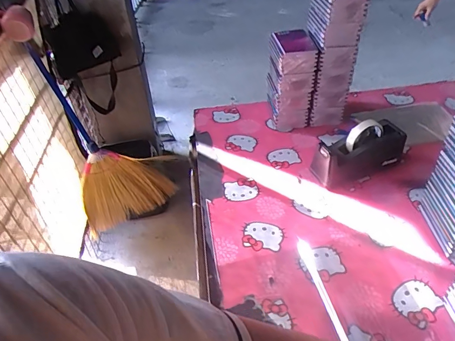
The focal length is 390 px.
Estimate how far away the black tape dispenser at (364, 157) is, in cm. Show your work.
Edge pixels: (312, 172), (403, 131)
True size ≈ 22.5 cm
Size in the image = √((403 − 312)² + (172 − 131)²) = 100 px
Depth = focal length × true size / size in the image = 390 × 22.5 / 100 = 87.8 cm
